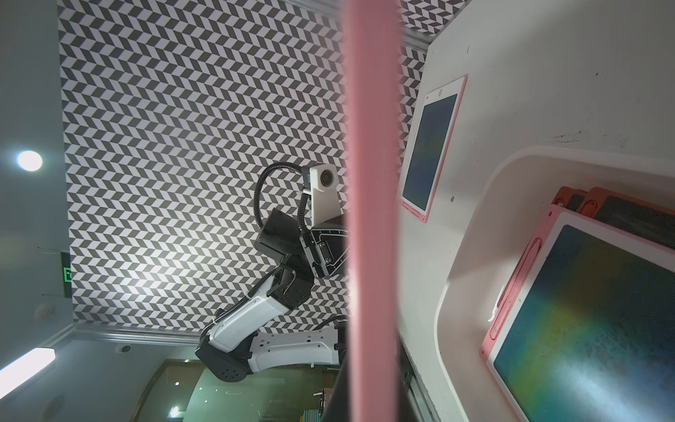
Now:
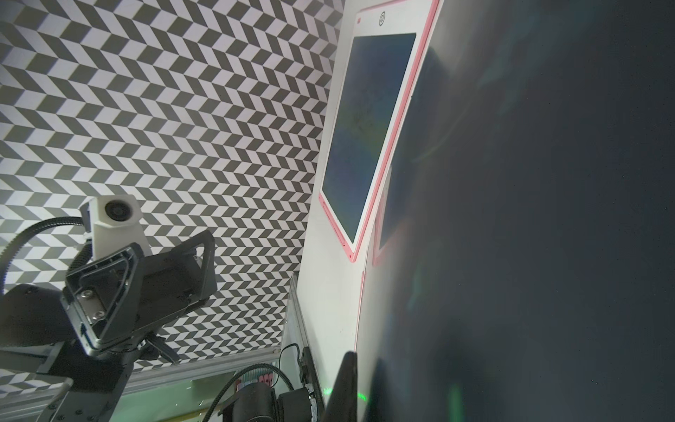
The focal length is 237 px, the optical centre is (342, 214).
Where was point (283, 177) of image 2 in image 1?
hidden
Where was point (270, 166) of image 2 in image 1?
hidden
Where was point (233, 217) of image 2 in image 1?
hidden
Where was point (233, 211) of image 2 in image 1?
hidden
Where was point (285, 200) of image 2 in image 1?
hidden
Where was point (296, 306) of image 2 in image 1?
hidden
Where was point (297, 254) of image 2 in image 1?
hidden
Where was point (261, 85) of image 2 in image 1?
hidden
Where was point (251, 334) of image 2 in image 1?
hidden
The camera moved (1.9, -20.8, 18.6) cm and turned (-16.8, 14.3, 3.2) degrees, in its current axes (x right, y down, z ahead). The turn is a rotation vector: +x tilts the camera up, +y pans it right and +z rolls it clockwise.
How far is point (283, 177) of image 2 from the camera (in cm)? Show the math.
In image 1: hidden, so can't triangulate
Depth ~ 58.1 cm
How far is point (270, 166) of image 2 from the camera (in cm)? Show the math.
In image 1: hidden, so can't triangulate
Depth ~ 55.6 cm
